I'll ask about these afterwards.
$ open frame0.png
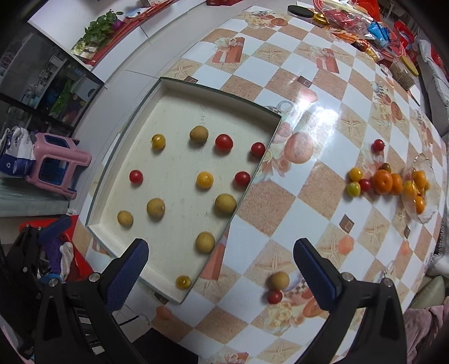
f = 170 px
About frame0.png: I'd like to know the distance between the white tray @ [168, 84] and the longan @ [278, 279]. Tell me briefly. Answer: Close to 342 mm.
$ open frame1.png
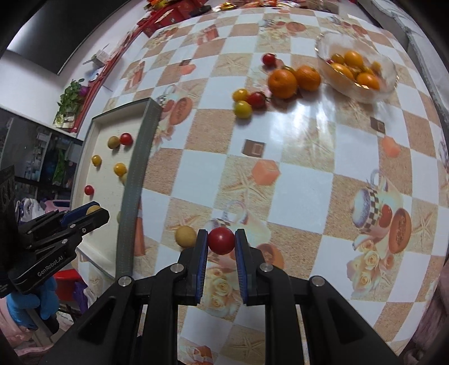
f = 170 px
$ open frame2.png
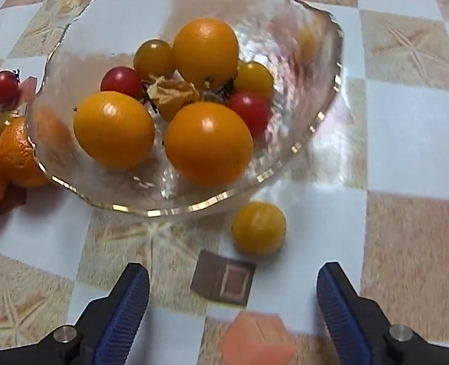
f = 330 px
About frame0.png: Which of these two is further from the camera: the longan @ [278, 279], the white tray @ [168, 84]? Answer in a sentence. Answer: My answer is the white tray.
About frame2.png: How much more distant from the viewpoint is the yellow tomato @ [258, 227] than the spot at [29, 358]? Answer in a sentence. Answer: Depth difference is 58 mm.
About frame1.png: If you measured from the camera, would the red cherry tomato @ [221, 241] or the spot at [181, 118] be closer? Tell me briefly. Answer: Should be the red cherry tomato @ [221, 241].
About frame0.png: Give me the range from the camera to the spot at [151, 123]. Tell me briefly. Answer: 259 mm.
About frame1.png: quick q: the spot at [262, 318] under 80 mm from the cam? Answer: no
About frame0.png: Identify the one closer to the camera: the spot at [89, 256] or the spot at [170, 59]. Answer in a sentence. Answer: The spot at [89, 256] is closer to the camera.
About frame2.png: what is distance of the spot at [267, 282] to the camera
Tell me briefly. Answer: 130 mm, roughly.
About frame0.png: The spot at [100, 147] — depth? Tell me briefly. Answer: 962 mm or so.
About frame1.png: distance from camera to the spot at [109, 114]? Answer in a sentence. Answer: That's 281 mm.
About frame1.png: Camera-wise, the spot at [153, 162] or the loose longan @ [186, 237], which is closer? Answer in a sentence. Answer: The loose longan @ [186, 237] is closer to the camera.
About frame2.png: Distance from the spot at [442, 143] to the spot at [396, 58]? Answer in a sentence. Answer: It's about 59 mm.
